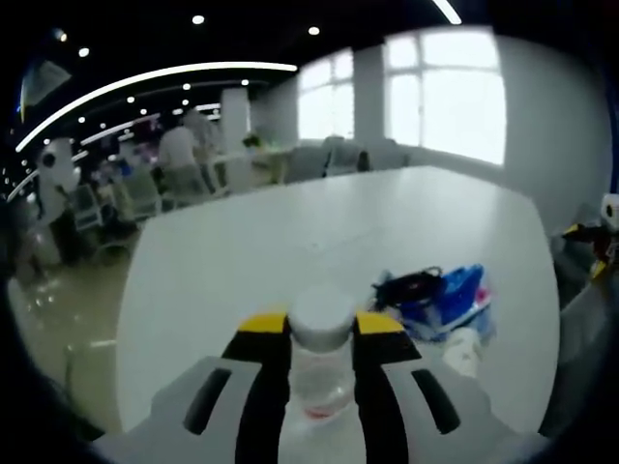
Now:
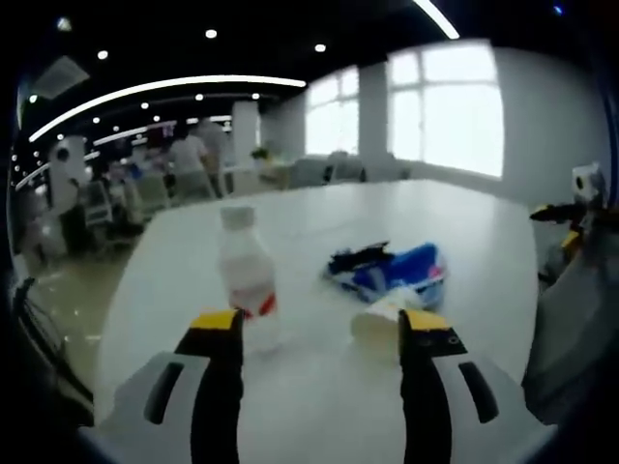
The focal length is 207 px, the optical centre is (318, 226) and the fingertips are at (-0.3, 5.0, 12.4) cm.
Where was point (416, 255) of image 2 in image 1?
[467, 281]
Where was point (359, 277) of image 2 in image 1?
[412, 313]
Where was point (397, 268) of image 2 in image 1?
[450, 298]
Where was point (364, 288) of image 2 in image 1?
[418, 323]
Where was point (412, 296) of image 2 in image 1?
[475, 336]
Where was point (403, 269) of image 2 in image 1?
[456, 298]
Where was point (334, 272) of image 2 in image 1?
[380, 306]
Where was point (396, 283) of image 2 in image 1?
[450, 316]
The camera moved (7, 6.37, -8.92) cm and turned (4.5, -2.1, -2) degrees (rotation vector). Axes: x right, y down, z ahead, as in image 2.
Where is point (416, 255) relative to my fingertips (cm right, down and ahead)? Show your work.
In image 1: (467, 281)
Lens distortion: too large to triangulate
Estimated depth ≈ 32.8 cm
Right of the camera ≈ 17.1 cm
Down from the camera ≈ 5.0 cm
From the fingertips = (right, down, depth) − fingertips = (17.1, 5.0, 32.8) − (-0.3, 5.0, 12.4) = (17.4, 0.0, 20.4) cm
Would closing now pinch that exact spot? no
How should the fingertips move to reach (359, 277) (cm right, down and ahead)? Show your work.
In image 1: (412, 313)
Lens distortion: too large to triangulate
Estimated depth ≈ 33.5 cm
Right of the camera ≈ 6.9 cm
Down from the camera ≈ 8.6 cm
From the fingertips = (right, down, depth) − fingertips = (6.9, 8.6, 33.5) − (-0.3, 5.0, 12.4) = (7.2, 3.6, 21.1) cm
Would closing now pinch that exact spot? no
